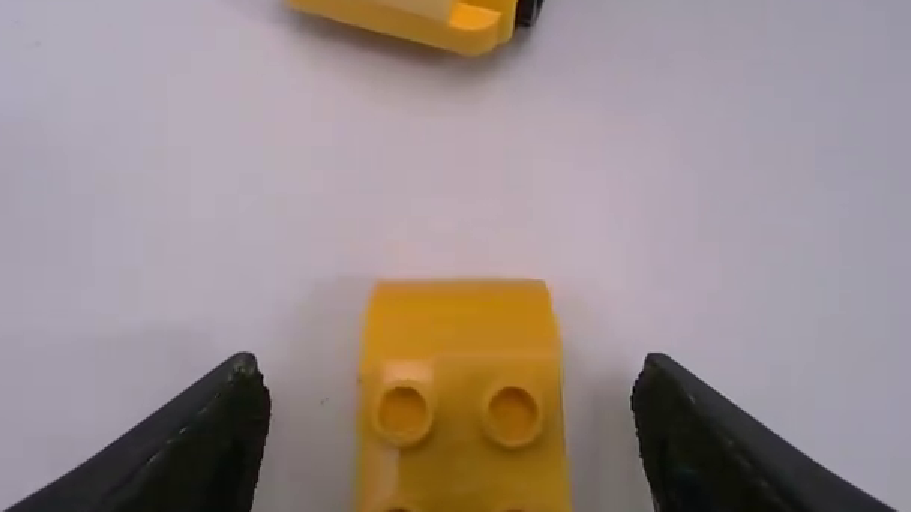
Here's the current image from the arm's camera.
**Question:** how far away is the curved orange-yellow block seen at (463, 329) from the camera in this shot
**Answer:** 9.3 cm

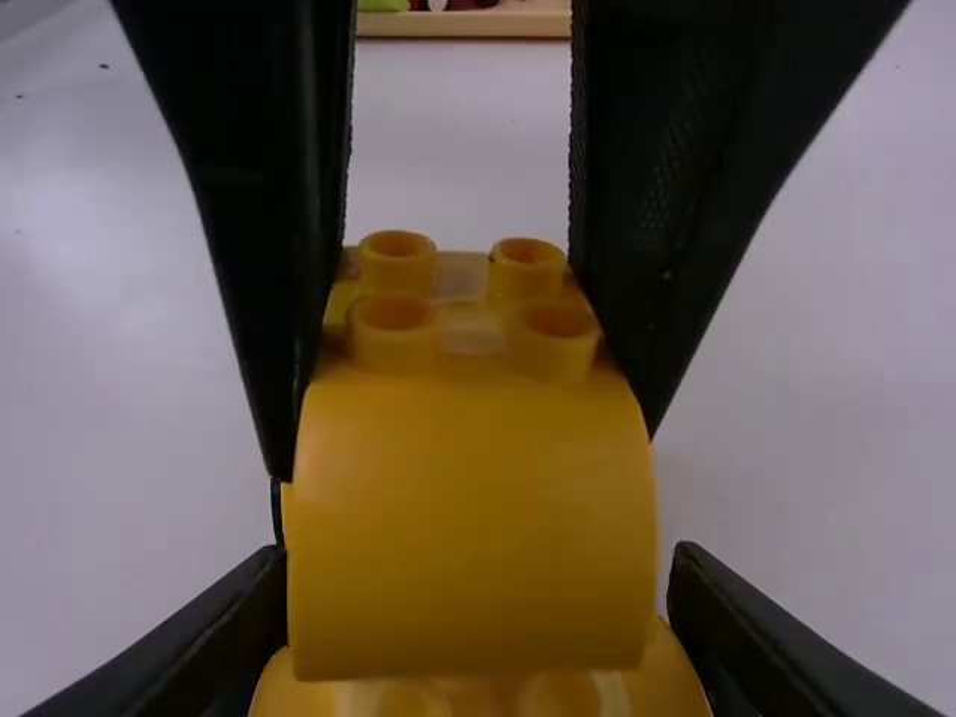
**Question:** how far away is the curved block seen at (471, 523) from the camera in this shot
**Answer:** 5.2 cm

